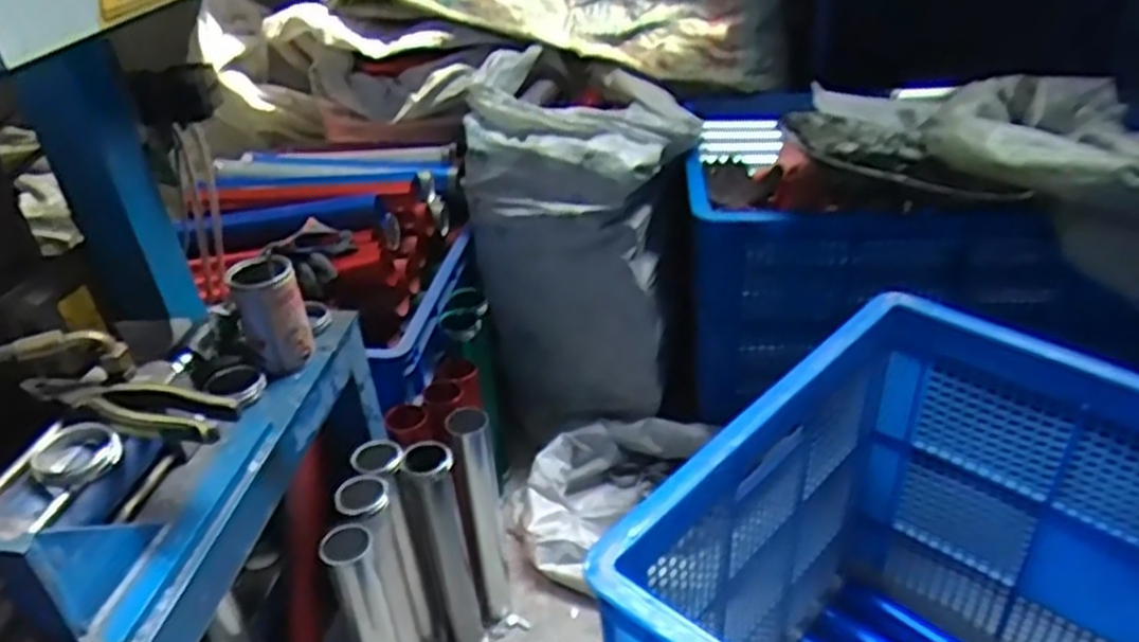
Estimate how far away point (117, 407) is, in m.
0.651
